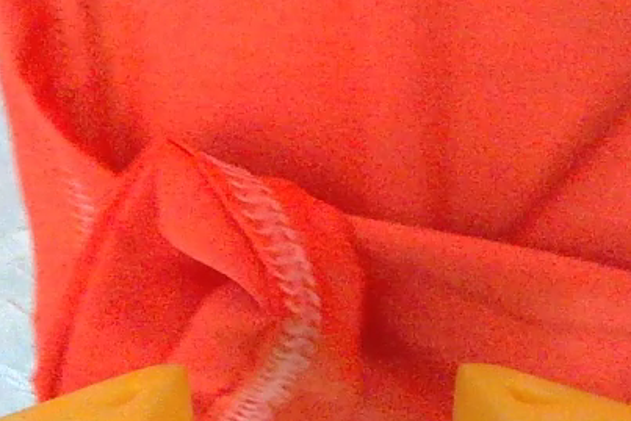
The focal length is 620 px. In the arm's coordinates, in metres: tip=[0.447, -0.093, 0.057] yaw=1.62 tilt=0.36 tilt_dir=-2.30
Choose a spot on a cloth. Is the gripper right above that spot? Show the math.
Cloth: pixel (400, 85)
Spot straight below the gripper: (333, 372)
Offset right in the image ≈ 0.006 m
Offset up in the image ≈ 0.044 m
Image right, in the arm's axes = (cos(yaw), sin(yaw)) = (cos(1.62), sin(1.62)) = (-0.049, 0.999)
Image up, in the arm's axes = (-sin(yaw), cos(yaw)) = (-0.999, -0.049)
Move = offset right · image right + offset up · image up = 0.006 · (-0.049, 0.999) + 0.044 · (-0.999, -0.049) = (-0.044, 0.004) m
Goal = tip + move = (0.447, -0.093) + (-0.044, 0.004) = (0.403, -0.089) m
Distance to move = √((-0.044)² + 0.004²) = 0.044 m
Lined up (within 0.02 m)? 0.044 ≥ 0.02, so no
